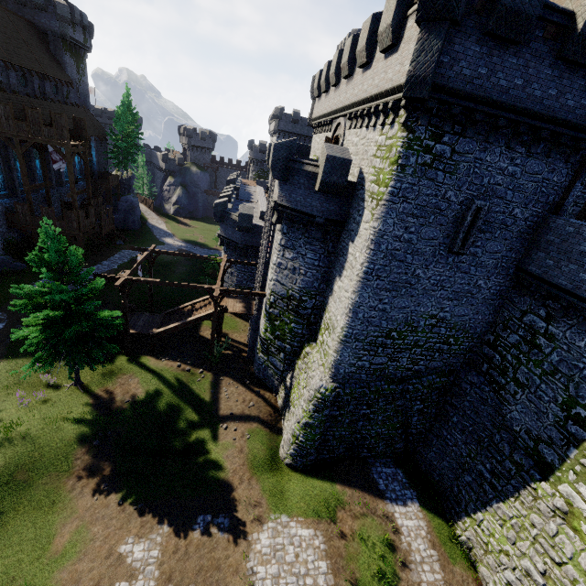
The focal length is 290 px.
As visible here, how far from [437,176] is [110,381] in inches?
904

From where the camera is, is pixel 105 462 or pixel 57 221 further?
pixel 57 221

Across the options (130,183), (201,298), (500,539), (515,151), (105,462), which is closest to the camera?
(515,151)

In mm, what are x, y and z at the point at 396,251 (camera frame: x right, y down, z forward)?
(4694, -1898, 13352)

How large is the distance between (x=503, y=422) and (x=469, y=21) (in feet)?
55.3

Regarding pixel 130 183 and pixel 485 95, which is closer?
pixel 485 95

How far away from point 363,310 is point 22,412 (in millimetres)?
20498

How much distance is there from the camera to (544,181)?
12.7m

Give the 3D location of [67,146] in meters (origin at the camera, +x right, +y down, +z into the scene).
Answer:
(-19.67, -12.73, 25.53)

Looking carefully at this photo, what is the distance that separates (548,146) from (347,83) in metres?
11.4

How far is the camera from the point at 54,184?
3462 centimetres

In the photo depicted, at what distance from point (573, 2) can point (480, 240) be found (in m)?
8.24

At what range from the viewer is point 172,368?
867 inches

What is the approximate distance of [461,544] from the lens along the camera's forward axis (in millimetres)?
14820

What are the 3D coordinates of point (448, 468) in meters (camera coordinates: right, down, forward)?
(8.82, 9.97, 16.66)

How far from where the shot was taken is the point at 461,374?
671 inches

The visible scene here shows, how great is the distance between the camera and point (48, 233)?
14602 millimetres

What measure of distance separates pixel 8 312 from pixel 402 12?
103 ft

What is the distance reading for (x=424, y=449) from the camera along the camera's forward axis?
1803 centimetres

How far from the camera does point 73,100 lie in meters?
42.1

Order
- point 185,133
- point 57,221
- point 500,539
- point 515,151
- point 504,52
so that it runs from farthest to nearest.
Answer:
point 185,133 > point 57,221 > point 500,539 > point 515,151 > point 504,52

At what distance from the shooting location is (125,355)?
22.2m

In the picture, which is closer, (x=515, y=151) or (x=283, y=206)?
(x=515, y=151)
